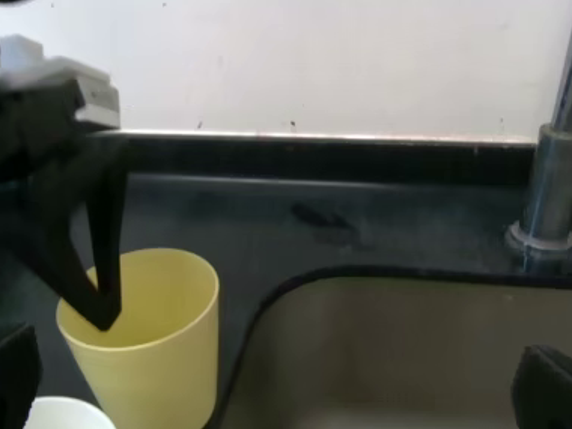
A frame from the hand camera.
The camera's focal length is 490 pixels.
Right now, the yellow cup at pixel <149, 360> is 5.4 in from the gripper tips.
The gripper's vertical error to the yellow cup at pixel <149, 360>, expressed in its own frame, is 3.7 in down.
